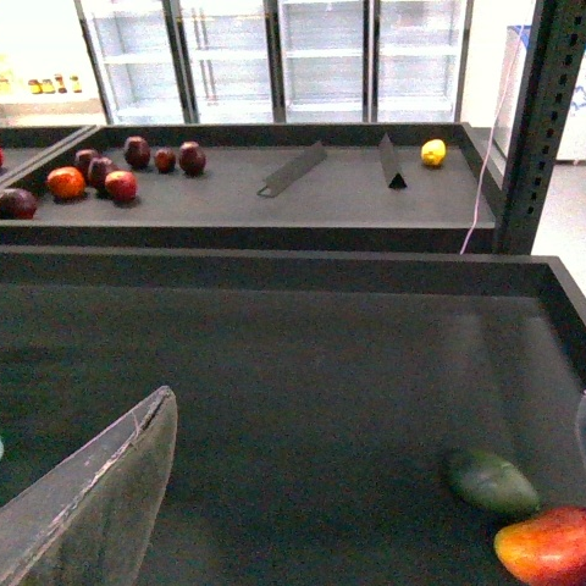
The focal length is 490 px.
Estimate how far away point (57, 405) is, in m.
0.630
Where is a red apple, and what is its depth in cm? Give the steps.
Pixel: (120, 183)
Edge pixels: (105, 186), (137, 186)
Span in the image = 137 - 105 = 32 px
True span ≈ 7.5 cm
Depth = focal length · true span / span in the image = 490 · 7.5 / 32 = 114.8 cm
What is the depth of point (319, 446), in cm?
58.1
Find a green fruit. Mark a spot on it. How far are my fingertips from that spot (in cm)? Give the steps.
Where the fingertips would meet: pixel (373, 408), depth ≈ 10.0 cm
Green fruit: pixel (480, 476), depth ≈ 49.3 cm
Forward = object depth - fingertip depth = 49.3 - 10.0 = 39.3 cm
Right of the fingertips ≈ 13.9 cm
Down from the fingertips ≈ 15.9 cm
Straight-line distance = √(forward² + right² + down²) = √(39.3² + 13.9² + 15.9²) = 44.6 cm
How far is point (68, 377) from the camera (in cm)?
68.0
